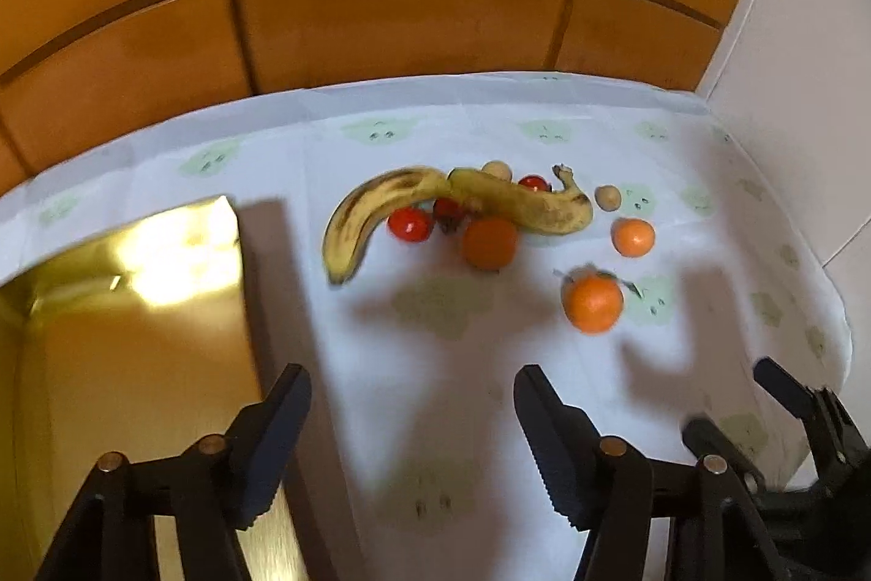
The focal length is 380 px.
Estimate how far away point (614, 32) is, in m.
0.41
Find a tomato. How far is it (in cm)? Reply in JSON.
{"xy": [410, 225], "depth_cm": 28.4}
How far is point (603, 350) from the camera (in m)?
0.26
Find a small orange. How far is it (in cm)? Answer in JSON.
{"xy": [634, 236], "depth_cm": 28.9}
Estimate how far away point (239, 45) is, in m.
0.34
